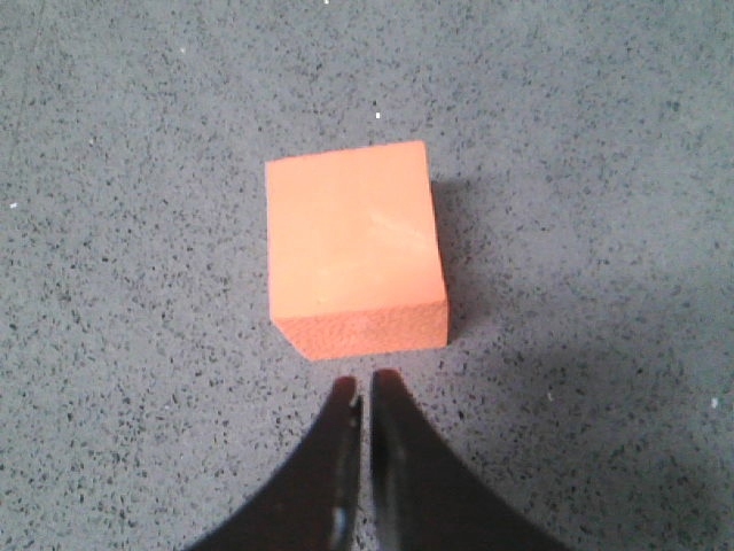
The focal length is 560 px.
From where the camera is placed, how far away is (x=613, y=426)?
0.216 metres

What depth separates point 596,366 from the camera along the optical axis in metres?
0.225

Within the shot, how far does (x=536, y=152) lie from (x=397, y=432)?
21.1 cm

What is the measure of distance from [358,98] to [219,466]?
0.187m

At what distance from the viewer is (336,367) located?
0.778ft

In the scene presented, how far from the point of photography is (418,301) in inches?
7.18

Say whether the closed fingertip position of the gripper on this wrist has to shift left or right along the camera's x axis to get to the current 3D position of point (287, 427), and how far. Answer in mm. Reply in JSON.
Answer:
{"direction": "left", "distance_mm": 34}

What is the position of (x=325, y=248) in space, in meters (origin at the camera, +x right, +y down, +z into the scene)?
(-0.013, -0.005, 0.193)

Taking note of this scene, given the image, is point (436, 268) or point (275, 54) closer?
point (436, 268)

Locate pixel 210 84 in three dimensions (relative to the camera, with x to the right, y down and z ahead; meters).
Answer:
(-0.083, -0.096, 0.308)

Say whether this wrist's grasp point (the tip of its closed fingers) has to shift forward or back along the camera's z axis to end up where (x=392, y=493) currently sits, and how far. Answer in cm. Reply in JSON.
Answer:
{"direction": "back", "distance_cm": 3.8}

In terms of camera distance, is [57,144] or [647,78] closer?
[647,78]

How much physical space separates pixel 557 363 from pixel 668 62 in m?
0.164

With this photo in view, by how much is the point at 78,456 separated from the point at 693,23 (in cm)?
35.1

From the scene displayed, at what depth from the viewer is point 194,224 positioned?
0.898 ft

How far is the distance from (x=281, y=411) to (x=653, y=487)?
14.2 cm

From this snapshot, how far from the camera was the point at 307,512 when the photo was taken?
6.8cm

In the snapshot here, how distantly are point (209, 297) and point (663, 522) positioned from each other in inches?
7.86

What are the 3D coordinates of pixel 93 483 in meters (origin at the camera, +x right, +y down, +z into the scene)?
(-0.109, 0.089, 0.229)

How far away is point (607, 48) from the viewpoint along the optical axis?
287 mm

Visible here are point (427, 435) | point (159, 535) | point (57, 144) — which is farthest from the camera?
point (57, 144)

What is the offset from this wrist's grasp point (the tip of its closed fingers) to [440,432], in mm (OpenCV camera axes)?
(27, 35, 106)

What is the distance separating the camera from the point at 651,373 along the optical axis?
8.73 inches

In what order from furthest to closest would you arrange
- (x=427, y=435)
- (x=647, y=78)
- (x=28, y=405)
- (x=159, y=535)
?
(x=647, y=78) > (x=28, y=405) > (x=159, y=535) > (x=427, y=435)

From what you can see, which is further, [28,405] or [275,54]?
[275,54]

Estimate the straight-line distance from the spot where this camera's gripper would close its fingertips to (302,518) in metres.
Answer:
0.051

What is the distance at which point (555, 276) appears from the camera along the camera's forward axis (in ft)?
0.795
